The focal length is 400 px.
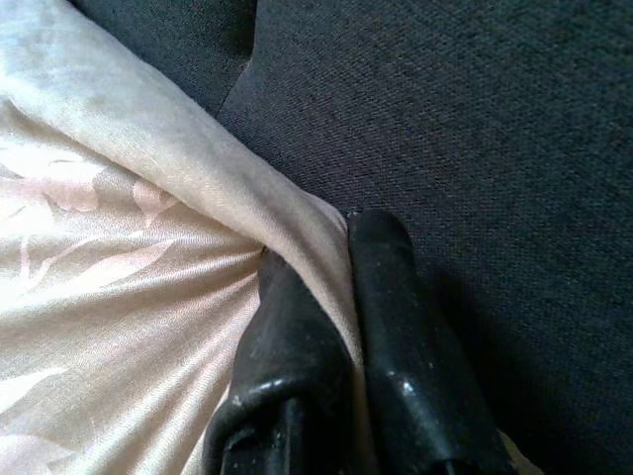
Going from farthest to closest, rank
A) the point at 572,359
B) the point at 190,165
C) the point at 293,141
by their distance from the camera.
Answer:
1. the point at 293,141
2. the point at 572,359
3. the point at 190,165

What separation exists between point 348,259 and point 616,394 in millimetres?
91

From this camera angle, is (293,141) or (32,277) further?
(293,141)

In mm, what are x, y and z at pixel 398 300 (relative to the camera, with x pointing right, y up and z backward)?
(13, -10, -61)

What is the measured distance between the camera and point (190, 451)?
3.32 inches

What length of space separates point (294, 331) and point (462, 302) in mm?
85

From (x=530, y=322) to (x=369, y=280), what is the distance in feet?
0.246

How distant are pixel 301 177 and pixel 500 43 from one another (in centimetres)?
7.2

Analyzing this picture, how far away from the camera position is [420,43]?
0.102 meters

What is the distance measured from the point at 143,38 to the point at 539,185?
0.168 m

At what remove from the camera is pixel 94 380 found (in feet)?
0.308

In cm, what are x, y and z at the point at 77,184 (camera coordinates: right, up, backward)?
(-6.2, 1.3, -10.5)

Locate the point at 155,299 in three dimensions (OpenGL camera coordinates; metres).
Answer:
(-0.039, -0.016, -0.099)

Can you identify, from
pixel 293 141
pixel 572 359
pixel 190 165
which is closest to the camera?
pixel 190 165

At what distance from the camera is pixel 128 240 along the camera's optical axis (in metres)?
0.102

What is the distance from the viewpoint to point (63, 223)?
106mm

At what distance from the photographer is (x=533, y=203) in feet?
0.325

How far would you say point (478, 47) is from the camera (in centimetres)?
9.3

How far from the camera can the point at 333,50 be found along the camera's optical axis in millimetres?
122

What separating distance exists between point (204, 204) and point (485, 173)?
72 millimetres

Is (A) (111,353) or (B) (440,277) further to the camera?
(B) (440,277)

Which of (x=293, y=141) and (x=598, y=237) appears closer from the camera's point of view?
(x=598, y=237)

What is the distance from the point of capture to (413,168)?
0.116 metres
